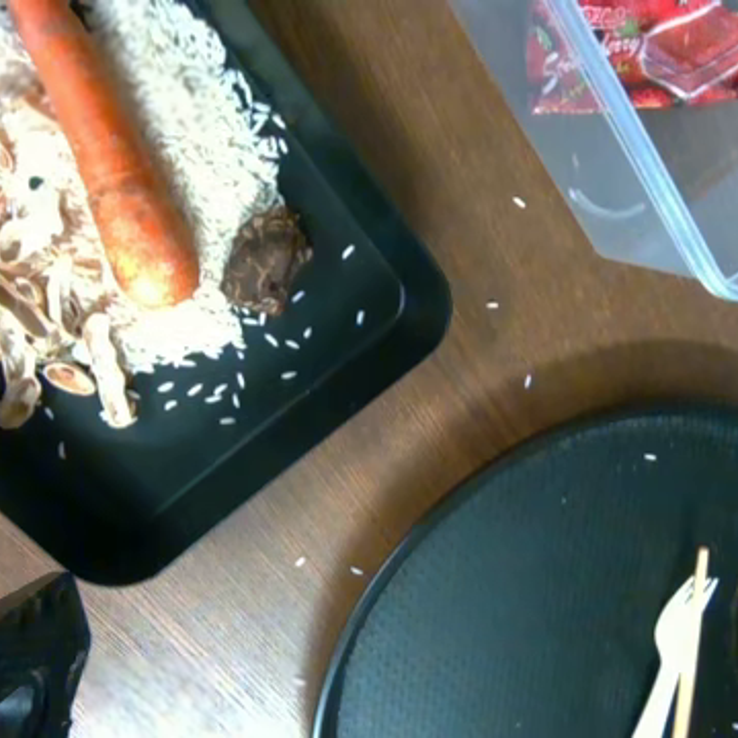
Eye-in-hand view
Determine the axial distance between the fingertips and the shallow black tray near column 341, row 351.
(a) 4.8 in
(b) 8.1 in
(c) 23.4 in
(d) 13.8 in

b

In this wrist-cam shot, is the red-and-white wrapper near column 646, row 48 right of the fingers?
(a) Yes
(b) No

a

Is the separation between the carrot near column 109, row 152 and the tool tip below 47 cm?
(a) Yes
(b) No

a

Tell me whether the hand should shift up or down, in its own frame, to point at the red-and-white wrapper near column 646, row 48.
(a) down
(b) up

b

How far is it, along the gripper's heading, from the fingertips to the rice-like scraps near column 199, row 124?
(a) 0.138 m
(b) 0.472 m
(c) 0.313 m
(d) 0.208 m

d

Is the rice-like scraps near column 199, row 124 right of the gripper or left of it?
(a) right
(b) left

b

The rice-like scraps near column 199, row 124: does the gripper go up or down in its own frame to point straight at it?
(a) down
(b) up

b

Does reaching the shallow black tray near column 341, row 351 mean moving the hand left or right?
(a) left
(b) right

a

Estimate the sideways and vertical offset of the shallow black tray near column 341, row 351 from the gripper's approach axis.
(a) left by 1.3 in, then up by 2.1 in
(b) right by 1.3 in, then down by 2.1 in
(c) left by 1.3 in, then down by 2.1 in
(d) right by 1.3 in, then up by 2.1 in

c

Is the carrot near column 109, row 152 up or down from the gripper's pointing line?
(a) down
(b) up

b

